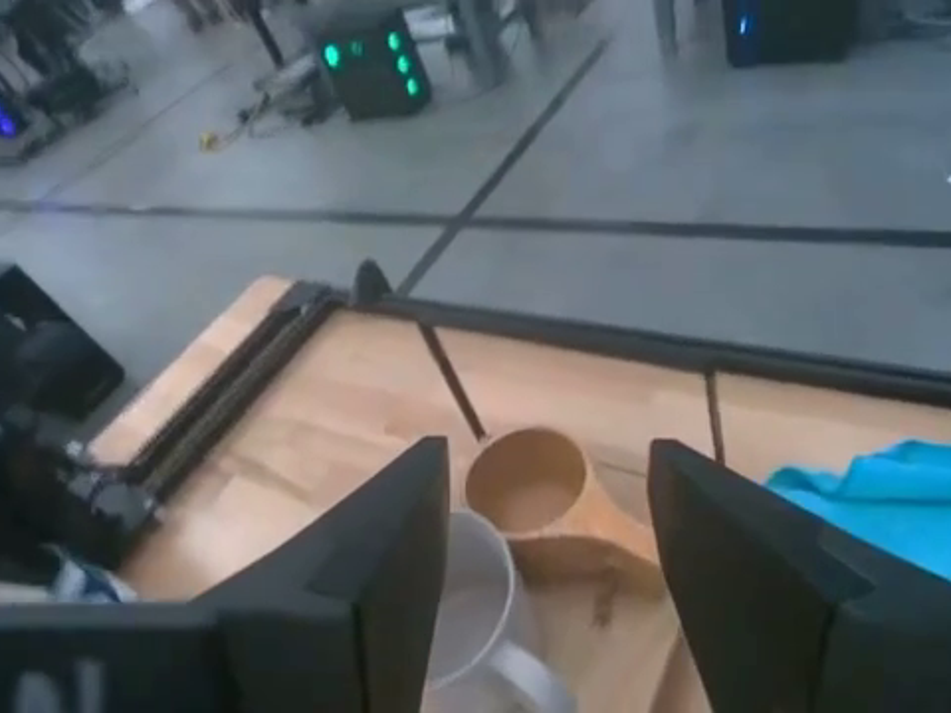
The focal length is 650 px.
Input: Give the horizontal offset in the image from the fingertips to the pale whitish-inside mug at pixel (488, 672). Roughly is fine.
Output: Maybe 17 mm to the left.
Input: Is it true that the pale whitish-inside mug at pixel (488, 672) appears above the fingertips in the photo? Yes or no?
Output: No.
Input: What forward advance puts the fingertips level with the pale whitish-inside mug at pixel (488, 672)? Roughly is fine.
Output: Approx. 153 mm.
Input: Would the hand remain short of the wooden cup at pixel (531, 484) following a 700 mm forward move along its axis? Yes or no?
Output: No
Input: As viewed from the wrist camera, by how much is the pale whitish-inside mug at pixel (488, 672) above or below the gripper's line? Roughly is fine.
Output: Offset is 209 mm down.
